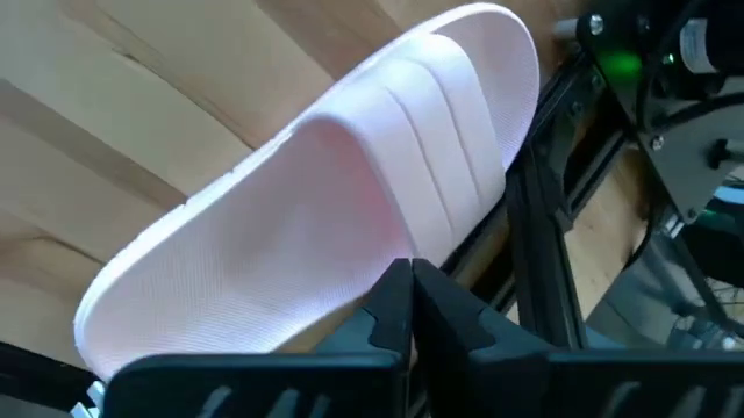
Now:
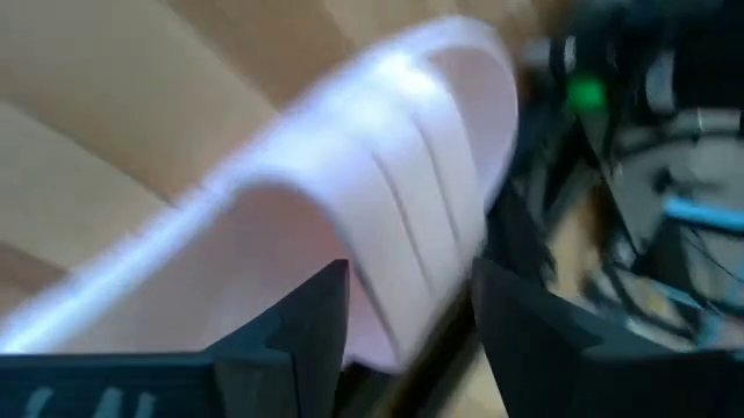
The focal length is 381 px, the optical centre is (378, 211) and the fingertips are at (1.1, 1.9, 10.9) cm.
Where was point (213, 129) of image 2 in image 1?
[286, 94]
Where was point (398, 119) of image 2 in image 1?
[420, 74]
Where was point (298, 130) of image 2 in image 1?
[343, 86]
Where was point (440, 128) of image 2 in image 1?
[457, 84]
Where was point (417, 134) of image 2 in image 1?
[437, 86]
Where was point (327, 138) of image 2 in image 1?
[364, 90]
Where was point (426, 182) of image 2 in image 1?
[443, 128]
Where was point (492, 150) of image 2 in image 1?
[513, 116]
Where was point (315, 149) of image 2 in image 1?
[354, 97]
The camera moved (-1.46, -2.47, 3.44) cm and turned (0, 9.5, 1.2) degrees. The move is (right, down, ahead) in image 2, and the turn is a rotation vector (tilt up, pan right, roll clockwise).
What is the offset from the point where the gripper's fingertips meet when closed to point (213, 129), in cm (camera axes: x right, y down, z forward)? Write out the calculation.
In image 1: (286, 94)
Lens distortion: small
Without the rotation = (286, 94) rotated by (0, -9.5, -1.2) degrees = (213, 90)
Shift in y = 90 − 129 = -39 px
Pixels from centre = 90 − 211 = -121 px
Depth = (focal length × move down − pixels from centre × move ahead) ÷ shift = (381 × (-2.47) − (-121) × 3.44) ÷ (-39) = (-941.07 − (-416.24)) ÷ (-39) = -524.83 ÷ (-39) = 13.5 cm
Right of the camera = (x − centre x) × depth ÷ focal length = (213 − 378) × 13.5 ÷ 381 = -5.8 cm
Down from the camera = (y − centre y) × depth ÷ focal length = (129 − 211) × 13.5 ÷ 381 = -2.9 cm
Offset = (right, down, depth) − fingertips = (-5.8, -2.9, 13.5) − (1.1, 1.9, 10.9) = (-6.9, -4.8, 2.6) cm
Between the fingers? no
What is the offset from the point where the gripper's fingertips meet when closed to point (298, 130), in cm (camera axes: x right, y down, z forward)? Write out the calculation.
In image 1: (343, 86)
Lens distortion: small
Without the rotation = (343, 86) rotated by (0, -9.5, -1.2) degrees = (275, 84)
Shift in y = 84 − 130 = -46 px
Pixels from centre = 84 − 211 = -127 px
Depth = (focal length × move down − pixels from centre × move ahead) ÷ shift = (381 × (-2.47) − (-127) × 3.44) ÷ (-46) = (-941.07 − (-436.88)) ÷ (-46) = -504.19 ÷ (-46) = 11.0 cm
Right of the camera = (x − centre x) × depth ÷ focal length = (298 − 378) × 11.0 ÷ 381 = -2.3 cm
Down from the camera = (y − centre y) × depth ÷ focal length = (130 − 211) × 11.0 ÷ 381 = -2.3 cm
Offset = (right, down, depth) − fingertips = (-2.3, -2.3, 11.0) − (1.1, 1.9, 10.9) = (-3.4, -4.2, 0.1) cm
Between the fingers? no
